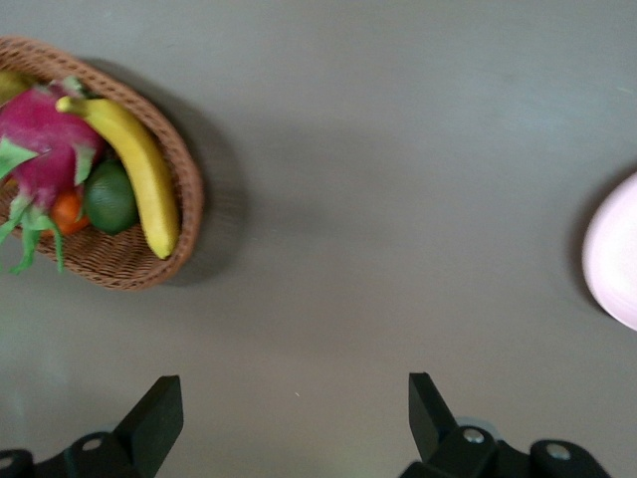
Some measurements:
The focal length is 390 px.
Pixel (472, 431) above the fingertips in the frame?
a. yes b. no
b.
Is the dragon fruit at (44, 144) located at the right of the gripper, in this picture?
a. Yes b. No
b.
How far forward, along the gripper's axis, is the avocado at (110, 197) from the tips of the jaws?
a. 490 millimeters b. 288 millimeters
b.
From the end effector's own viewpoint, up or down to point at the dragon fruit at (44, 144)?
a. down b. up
b.
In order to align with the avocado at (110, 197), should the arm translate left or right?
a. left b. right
a.
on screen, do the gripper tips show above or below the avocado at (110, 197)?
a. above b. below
b.
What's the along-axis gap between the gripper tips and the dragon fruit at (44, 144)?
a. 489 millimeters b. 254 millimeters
b.
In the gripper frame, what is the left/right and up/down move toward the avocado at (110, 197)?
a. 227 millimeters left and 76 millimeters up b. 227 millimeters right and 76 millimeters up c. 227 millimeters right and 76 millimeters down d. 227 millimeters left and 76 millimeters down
a.
